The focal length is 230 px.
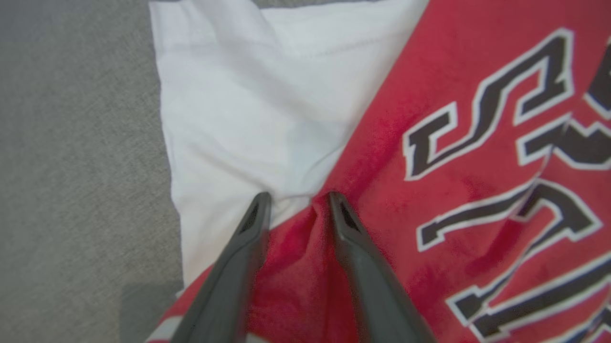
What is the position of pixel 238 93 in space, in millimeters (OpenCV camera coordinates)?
(-28, -37, 99)

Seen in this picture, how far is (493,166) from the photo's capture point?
0.09m

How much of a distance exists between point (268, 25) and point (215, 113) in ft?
0.14

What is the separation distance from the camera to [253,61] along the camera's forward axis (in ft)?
0.32

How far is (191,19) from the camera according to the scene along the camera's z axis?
9.4 centimetres

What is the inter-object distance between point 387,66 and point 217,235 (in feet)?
0.34

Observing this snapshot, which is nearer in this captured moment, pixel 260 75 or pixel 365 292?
pixel 365 292

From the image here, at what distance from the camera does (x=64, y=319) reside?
0.10 m

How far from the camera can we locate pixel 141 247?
10.3 cm

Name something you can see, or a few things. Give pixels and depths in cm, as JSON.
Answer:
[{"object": "garment", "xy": [382, 214], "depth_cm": 9.8}]

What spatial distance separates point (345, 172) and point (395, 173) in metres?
0.02

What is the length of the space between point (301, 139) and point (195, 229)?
0.06m

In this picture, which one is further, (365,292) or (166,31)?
(166,31)

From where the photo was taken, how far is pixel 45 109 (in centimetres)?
10.6

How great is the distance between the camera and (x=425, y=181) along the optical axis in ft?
0.31

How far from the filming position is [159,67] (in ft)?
0.33

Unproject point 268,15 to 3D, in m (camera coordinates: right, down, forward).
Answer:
(-0.016, -0.073, 0.102)

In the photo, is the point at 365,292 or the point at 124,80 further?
the point at 124,80
